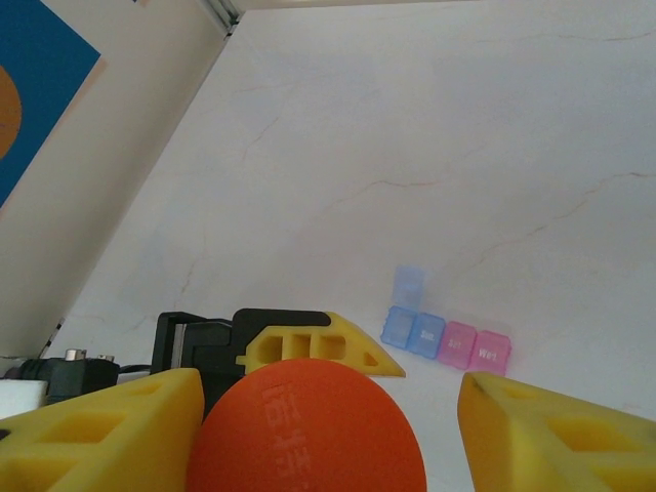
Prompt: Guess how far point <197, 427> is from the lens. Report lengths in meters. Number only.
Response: 0.091

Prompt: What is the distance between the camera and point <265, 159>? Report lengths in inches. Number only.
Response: 22.9

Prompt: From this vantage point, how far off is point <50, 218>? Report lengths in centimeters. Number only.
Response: 63.8

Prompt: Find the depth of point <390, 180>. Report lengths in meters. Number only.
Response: 0.484

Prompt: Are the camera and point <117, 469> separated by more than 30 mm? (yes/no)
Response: yes

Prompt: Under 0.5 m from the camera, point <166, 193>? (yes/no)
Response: no

